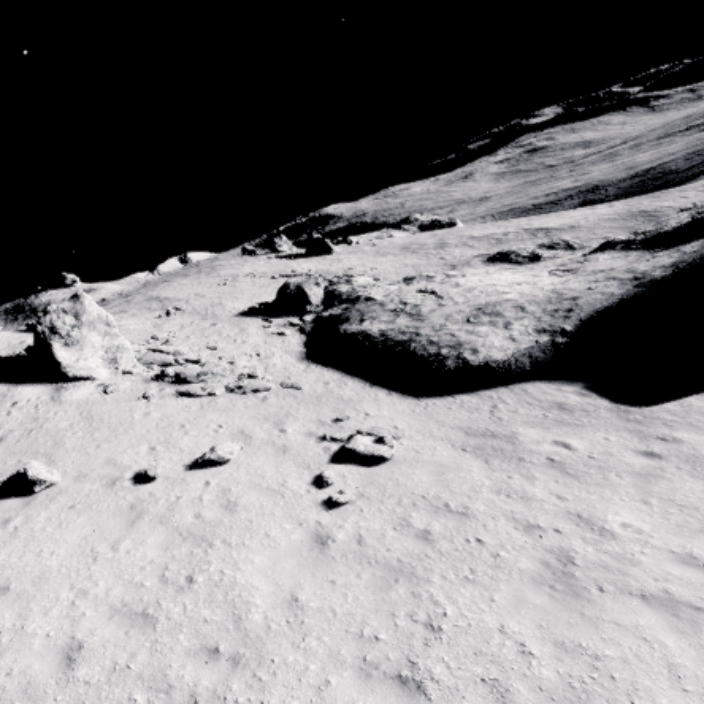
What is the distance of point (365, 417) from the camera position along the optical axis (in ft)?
51.3

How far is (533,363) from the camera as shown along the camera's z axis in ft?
59.7

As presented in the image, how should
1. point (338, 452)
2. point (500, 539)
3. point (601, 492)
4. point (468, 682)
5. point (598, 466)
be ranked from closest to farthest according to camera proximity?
1. point (468, 682)
2. point (500, 539)
3. point (601, 492)
4. point (598, 466)
5. point (338, 452)

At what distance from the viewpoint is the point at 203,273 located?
55739mm

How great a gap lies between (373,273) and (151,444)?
33.4m

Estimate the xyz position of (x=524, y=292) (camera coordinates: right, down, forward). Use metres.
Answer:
(7.72, -2.57, 23.42)

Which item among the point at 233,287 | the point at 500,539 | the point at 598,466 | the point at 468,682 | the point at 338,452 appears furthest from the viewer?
the point at 233,287

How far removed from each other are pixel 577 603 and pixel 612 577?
2.81ft

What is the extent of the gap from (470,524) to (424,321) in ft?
43.4

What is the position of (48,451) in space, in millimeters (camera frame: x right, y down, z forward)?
(-8281, 2729, 13422)

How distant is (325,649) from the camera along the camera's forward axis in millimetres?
6770

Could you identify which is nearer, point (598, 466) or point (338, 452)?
point (598, 466)

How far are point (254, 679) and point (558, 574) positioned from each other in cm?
486

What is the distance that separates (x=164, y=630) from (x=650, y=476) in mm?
9735

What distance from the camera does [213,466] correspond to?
12501mm

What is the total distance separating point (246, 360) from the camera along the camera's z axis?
21.1 metres

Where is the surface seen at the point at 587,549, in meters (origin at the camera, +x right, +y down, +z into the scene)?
(3.94, 3.33, 8.32)

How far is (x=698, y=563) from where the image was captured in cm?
763

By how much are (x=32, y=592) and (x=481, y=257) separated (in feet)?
116

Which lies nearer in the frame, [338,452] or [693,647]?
[693,647]

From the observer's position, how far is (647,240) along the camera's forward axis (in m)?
28.4

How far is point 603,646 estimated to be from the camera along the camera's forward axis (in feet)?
20.7

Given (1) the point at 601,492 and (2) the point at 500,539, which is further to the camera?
(1) the point at 601,492
